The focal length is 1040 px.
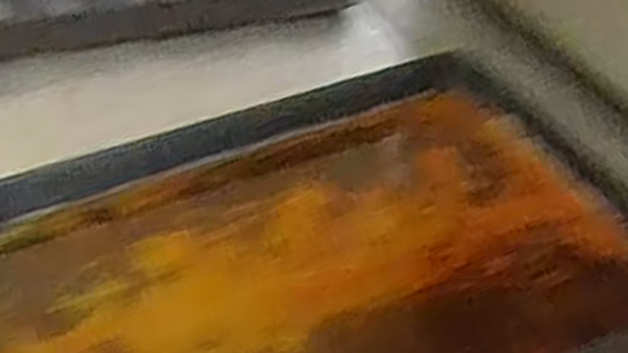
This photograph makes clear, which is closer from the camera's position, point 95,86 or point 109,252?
point 109,252

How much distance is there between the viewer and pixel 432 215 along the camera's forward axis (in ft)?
3.171

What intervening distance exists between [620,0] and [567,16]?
0.085 metres

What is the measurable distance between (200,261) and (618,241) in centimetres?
37.0

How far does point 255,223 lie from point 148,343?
6.27 inches

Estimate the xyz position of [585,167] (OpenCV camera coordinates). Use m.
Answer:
(0.264, -0.009, 1.047)

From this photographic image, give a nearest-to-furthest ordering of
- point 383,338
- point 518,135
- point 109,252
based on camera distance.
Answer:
point 383,338 < point 109,252 < point 518,135

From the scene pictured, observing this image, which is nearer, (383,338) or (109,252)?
(383,338)

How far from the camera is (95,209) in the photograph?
0.955 metres

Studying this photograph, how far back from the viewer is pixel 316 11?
1257 mm

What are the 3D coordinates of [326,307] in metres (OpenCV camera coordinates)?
(0.010, 0.111, 0.889)

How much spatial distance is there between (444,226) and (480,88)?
0.749 ft

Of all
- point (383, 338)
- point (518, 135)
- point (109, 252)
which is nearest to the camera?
point (383, 338)

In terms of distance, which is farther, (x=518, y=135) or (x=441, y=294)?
(x=518, y=135)

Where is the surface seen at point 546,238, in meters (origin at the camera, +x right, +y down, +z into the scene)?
(0.207, 0.056, 0.955)

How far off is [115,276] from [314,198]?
200mm

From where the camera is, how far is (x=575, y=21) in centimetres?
121.2

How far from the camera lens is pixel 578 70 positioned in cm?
122.4

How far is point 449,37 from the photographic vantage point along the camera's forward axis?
1.297 meters

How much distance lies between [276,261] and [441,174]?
194mm

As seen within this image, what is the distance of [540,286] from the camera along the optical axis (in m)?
0.908

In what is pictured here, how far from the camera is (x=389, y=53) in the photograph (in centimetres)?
122.4

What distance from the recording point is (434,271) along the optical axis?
0.921 m
